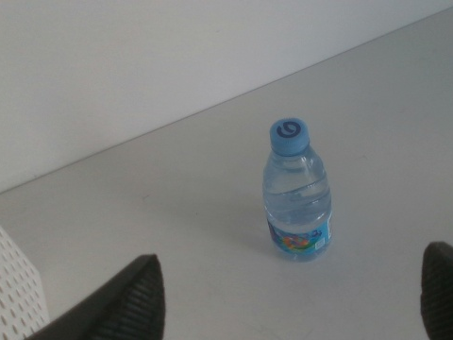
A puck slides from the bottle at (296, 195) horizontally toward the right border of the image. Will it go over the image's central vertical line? no
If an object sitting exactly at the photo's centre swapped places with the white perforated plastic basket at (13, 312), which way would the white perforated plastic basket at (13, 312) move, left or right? right
